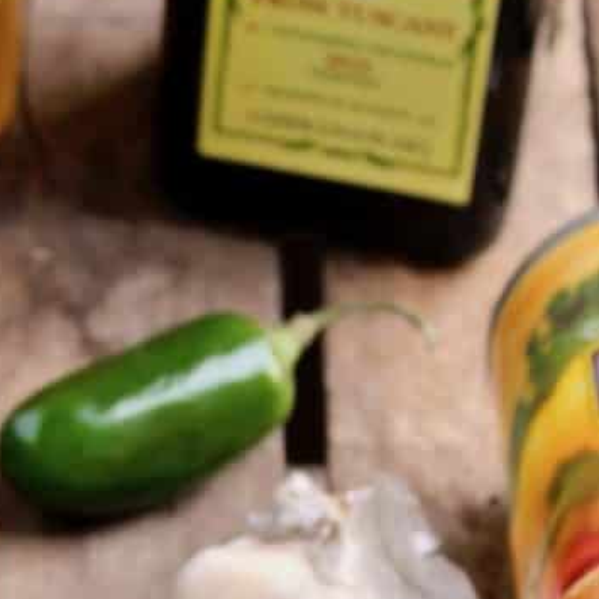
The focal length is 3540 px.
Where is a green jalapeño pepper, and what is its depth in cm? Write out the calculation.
Position in the image: (159, 413)
Edge pixels: (10, 479), (405, 308)
Size in pixels = √((405 − 10)² + (479 − 308)²) = 430 px
Physical size ≈ 8.7 cm
Distance from the camera = focal length × physical size / size in pixels = 3540 × 8.7 / 430 = 71.6 cm
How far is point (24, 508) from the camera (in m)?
0.724
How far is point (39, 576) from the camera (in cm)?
71.1
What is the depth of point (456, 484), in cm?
72.5
